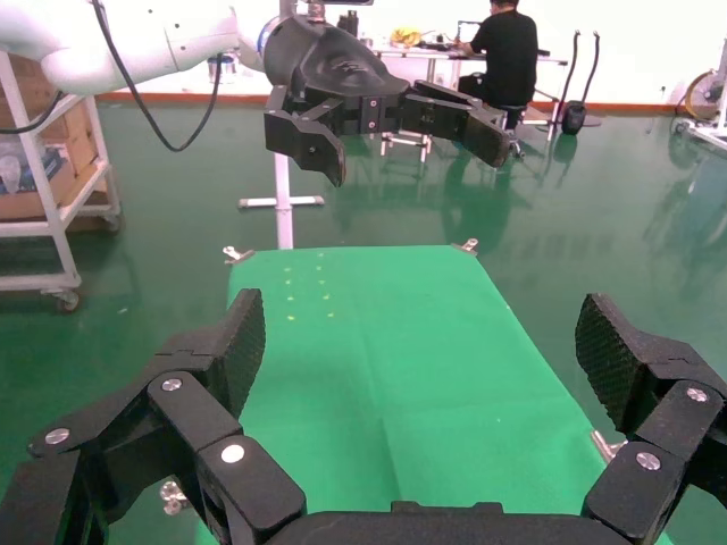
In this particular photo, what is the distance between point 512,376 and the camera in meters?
0.84

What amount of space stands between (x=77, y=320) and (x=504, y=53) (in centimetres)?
270.0

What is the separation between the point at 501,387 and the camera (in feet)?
2.69

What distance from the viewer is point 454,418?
30.36 inches

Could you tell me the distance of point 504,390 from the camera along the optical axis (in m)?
0.81

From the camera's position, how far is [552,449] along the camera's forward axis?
2.343 feet

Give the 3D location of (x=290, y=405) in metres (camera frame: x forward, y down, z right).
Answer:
(0.810, 0.217, -0.118)

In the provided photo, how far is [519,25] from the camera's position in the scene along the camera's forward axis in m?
2.92

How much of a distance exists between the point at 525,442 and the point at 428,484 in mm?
165

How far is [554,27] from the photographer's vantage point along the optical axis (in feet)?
12.88

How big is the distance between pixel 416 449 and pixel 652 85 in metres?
4.66

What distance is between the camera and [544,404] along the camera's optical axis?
0.79m

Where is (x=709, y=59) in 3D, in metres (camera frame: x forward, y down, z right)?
(4.087, -1.842, 2.988)

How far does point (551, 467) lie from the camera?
27.09 inches

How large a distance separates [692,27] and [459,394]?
15.254ft

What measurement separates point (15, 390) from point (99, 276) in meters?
0.63

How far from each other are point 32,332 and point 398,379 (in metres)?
1.61

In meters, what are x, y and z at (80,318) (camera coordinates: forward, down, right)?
(1.914, 0.174, -1.061)
